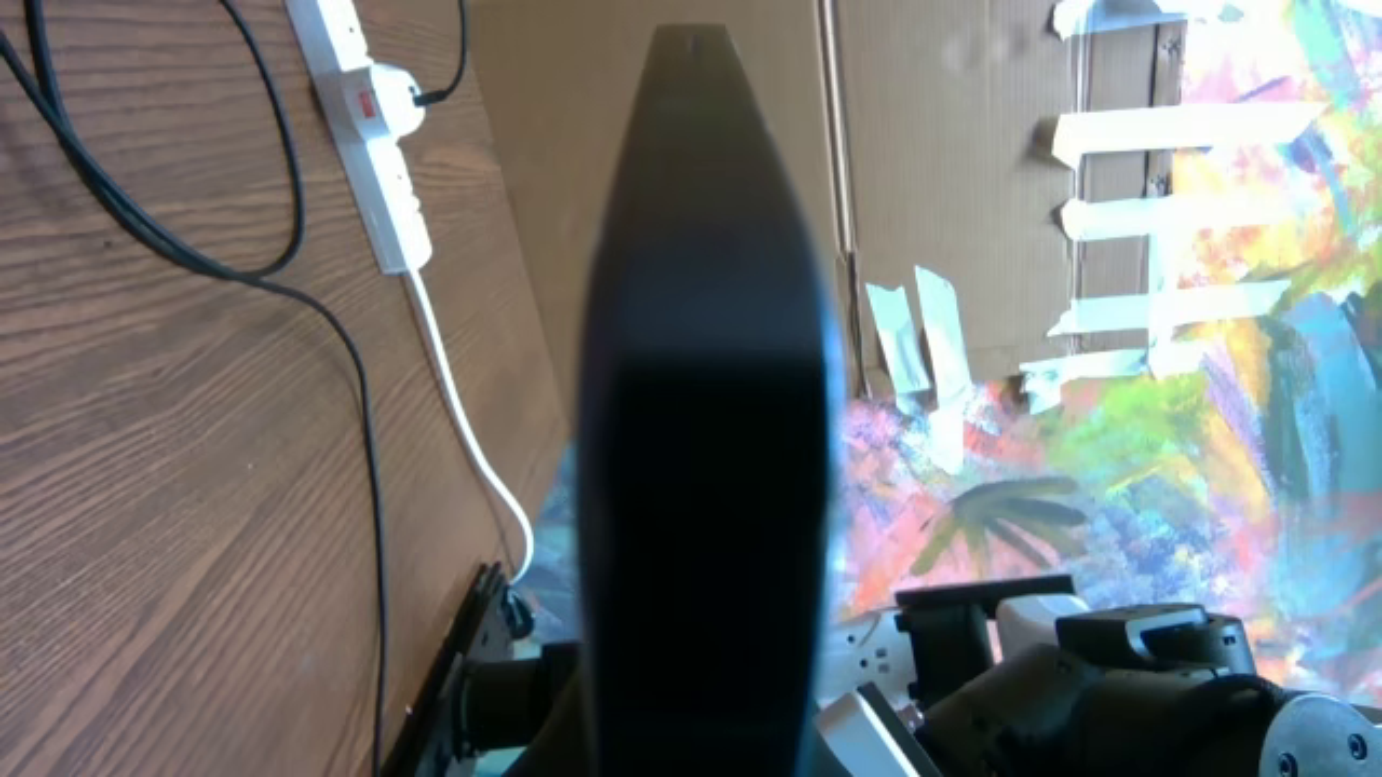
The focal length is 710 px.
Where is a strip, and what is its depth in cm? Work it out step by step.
Location: (1240, 121)
Edge pixels: (1051, 141), (1308, 123)
Size in the image = sqrt((1308 - 1051)**2 + (141 - 123)**2) = 258 px
Physical size ~ 32.7 cm
Distance = focal length * physical size / size in the image = 710 * 32.7 / 258 = 90.0 cm
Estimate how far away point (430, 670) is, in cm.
54.0
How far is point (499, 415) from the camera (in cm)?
76.7
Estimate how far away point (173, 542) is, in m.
0.326
